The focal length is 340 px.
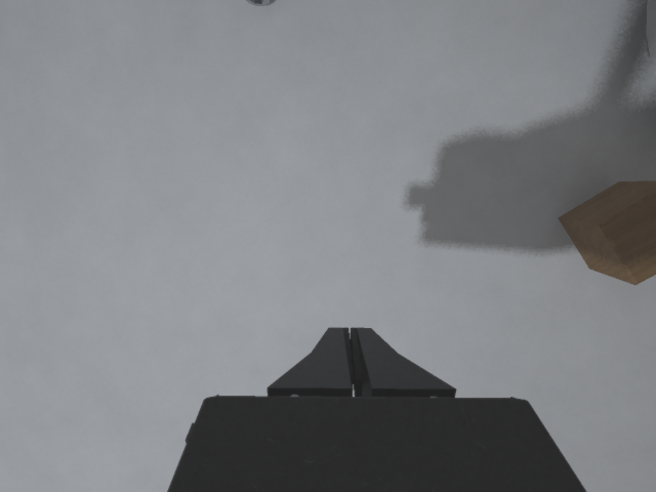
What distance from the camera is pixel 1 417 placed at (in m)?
0.278

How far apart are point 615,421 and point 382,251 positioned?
19.1cm

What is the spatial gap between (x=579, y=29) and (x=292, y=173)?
0.182 meters

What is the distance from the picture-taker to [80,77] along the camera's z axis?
22.3cm

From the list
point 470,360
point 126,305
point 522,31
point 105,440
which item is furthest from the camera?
point 105,440

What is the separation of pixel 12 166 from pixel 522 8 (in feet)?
1.134

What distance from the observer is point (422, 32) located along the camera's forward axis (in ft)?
0.645

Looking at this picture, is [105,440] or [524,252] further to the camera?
[105,440]

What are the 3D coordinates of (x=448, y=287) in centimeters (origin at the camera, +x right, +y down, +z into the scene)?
(7.9, 2.7, 22.0)

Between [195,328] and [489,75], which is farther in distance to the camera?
[195,328]

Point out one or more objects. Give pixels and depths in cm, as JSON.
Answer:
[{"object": "cube", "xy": [617, 231], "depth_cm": 16.8}]

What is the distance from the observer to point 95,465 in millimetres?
276

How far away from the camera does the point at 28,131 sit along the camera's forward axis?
23.3 cm

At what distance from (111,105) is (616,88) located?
31.0cm

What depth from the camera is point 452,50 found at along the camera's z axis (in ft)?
0.645

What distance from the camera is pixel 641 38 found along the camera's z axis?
186 millimetres

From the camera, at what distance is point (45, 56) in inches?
8.79

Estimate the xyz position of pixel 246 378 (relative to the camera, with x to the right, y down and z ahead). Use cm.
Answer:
(-6.0, 9.8, 24.7)
